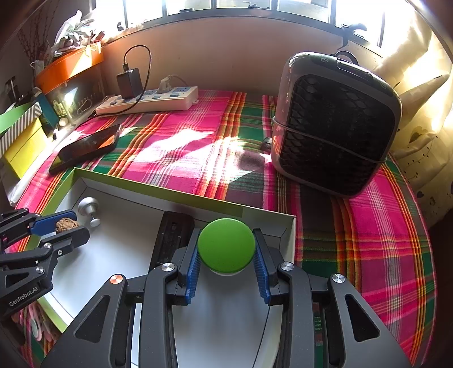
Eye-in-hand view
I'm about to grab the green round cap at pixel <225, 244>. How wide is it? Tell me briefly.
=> Best guess: 3.3 cm.
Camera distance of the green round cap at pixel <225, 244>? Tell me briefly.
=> 9.5 cm or so.
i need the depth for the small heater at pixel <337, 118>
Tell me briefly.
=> It's 10.8 cm away.
